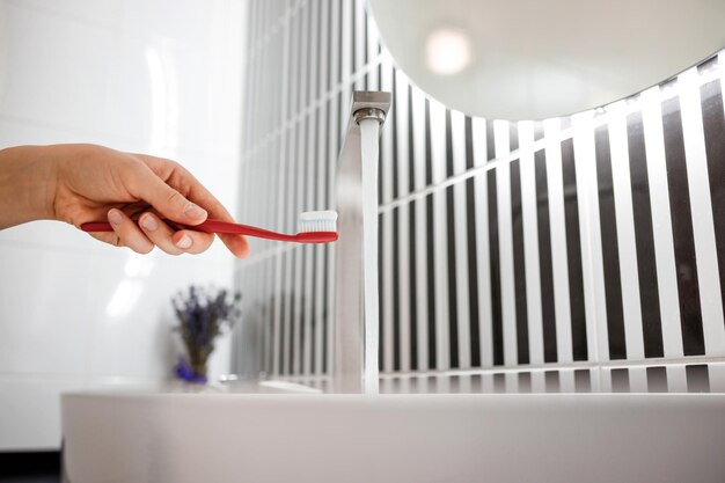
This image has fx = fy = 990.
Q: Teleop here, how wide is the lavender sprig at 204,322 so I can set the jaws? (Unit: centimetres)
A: 8.2 centimetres
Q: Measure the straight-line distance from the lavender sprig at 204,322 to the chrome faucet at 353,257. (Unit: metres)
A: 0.524 metres
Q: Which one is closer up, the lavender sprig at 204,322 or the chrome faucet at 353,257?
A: the chrome faucet
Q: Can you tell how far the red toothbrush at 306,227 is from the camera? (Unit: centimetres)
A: 70.5 centimetres
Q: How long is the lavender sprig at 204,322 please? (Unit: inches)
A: 5.1 inches
